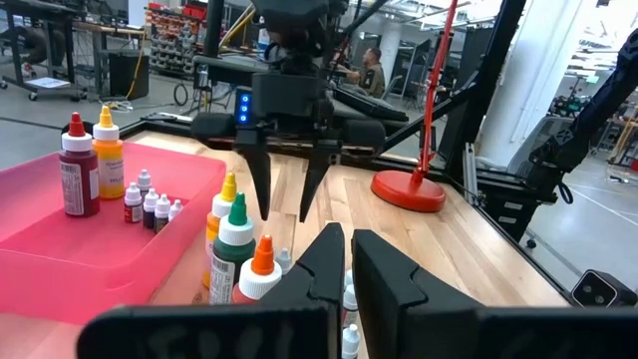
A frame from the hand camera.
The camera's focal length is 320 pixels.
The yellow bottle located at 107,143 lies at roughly 40.8 cm from the camera.
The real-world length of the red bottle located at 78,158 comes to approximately 12.5 cm.
